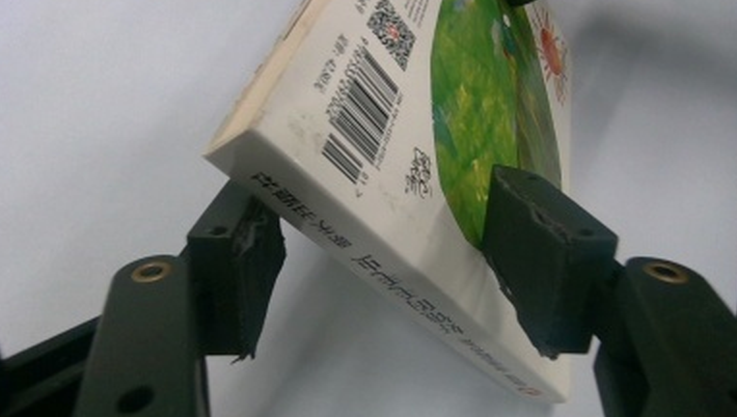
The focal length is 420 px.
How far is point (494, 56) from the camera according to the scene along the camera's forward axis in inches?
5.68

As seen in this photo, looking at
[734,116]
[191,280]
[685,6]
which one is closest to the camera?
[191,280]

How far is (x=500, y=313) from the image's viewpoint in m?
0.10

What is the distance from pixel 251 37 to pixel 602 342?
0.610 feet

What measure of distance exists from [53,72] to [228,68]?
0.07 meters

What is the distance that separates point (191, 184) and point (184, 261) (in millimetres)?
89

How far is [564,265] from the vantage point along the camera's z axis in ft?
0.25

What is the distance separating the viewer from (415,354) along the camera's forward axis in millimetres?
142

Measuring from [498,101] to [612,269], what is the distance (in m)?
0.07

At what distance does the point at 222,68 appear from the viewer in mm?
182

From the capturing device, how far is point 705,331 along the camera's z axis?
6.0 cm

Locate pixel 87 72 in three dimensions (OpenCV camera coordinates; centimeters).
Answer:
(-11.5, -5.6, 16.6)

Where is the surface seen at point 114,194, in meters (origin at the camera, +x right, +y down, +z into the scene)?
(-0.090, -0.005, 0.146)

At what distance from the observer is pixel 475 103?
0.12 meters

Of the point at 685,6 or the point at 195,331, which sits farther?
the point at 685,6

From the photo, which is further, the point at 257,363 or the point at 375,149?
the point at 257,363

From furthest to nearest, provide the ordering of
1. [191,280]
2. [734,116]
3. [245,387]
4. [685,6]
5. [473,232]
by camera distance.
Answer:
[685,6]
[734,116]
[245,387]
[473,232]
[191,280]

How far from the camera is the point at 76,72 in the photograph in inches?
6.51

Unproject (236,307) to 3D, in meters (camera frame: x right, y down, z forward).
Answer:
(-0.024, 0.018, 0.075)

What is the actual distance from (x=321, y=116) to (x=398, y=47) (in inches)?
1.26

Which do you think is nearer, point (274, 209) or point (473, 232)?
point (274, 209)

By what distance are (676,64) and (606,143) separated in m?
0.10

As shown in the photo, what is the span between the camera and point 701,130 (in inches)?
9.09
